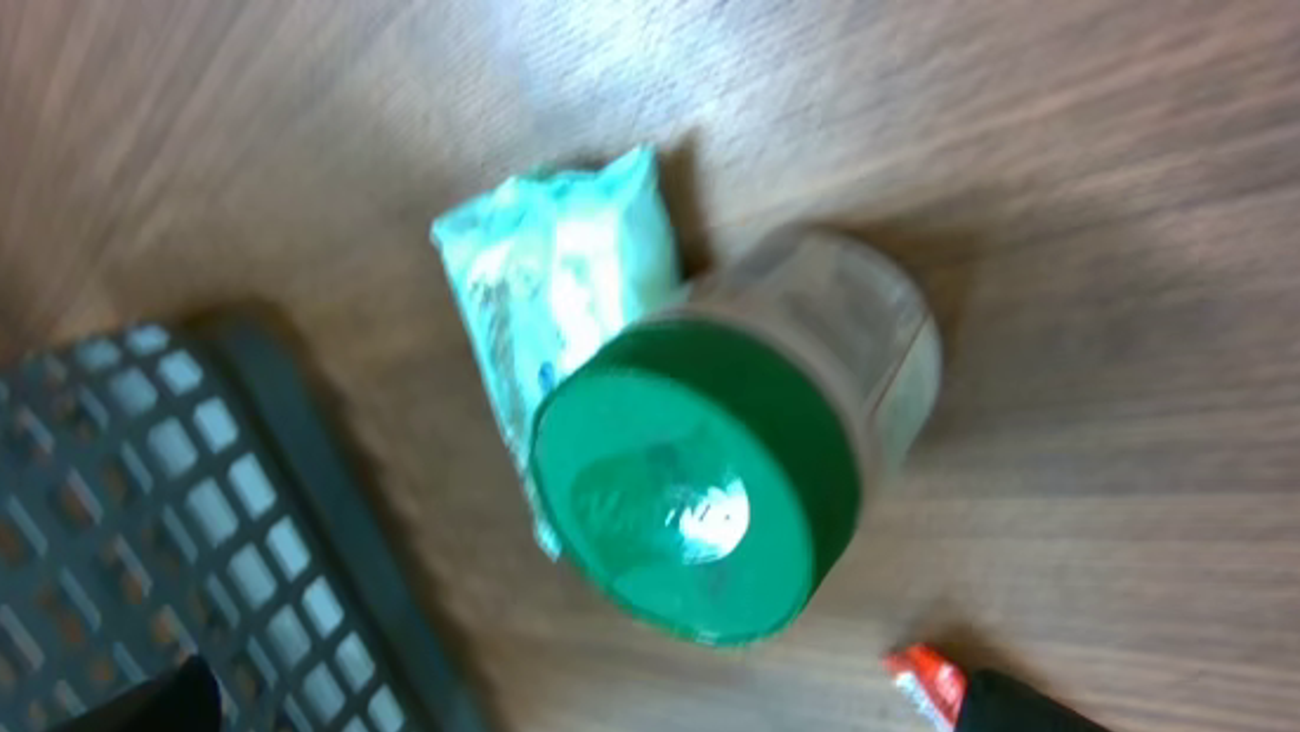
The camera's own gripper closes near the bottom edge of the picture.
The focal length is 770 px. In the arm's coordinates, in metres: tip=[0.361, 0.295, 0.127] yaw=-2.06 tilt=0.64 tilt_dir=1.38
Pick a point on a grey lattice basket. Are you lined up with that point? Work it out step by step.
Grey lattice basket: pixel (109, 520)
Spot straight below the gripper: (787, 465)
Gap right in the picture ~ -0.264 m
Gap up in the picture ~ -0.130 m
Picture right, in the arm's axes = (cos(yaw), sin(yaw)) = (cos(-2.06), sin(-2.06)) = (-0.470, -0.883)
Picture up, in the arm's axes = (-sin(yaw), cos(yaw)) = (0.883, -0.470)
Move = gap right * picture right + gap up * picture up = -0.264 * (-0.470, -0.883) + (-0.130) * (0.883, -0.470) = (0.009, 0.294) m
Target = tip + move = (0.361, 0.295) + (0.009, 0.294) = (0.370, 0.589) m
Distance to move = sqrt(0.009**2 + 0.294**2) = 0.294 m
Lined up (within 0.02 m)? 0.294 >= 0.02, so no
